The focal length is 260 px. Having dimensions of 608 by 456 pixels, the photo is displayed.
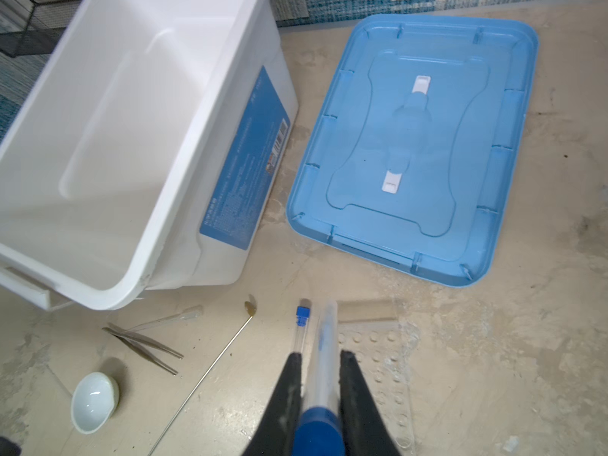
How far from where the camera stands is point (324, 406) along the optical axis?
0.07 meters

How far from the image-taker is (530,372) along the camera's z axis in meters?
0.24

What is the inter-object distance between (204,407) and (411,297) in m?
0.28

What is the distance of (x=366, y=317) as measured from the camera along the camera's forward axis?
0.969 ft

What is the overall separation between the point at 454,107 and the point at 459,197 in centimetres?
11.5

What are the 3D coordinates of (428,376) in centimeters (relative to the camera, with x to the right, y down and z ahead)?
(13.1, 14.6, 26.3)

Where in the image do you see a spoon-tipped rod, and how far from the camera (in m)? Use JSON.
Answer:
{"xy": [213, 363], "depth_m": 0.336}

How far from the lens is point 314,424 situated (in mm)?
69

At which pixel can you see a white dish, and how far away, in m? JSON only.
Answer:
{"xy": [94, 401], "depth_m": 0.365}

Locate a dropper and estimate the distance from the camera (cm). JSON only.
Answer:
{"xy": [169, 317], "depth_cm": 37.5}

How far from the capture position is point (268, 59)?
0.28m

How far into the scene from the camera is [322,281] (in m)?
0.32

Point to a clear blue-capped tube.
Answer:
[323,335]

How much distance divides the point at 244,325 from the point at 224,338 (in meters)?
0.03

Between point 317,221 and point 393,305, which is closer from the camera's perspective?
point 393,305

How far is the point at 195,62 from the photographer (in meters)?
0.39

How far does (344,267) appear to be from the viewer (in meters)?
0.32

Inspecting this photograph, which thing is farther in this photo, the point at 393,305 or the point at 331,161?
the point at 331,161

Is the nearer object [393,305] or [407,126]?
[393,305]

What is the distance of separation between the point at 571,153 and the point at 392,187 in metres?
0.20

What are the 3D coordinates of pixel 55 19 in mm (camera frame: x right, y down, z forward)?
(-503, -398, 552)
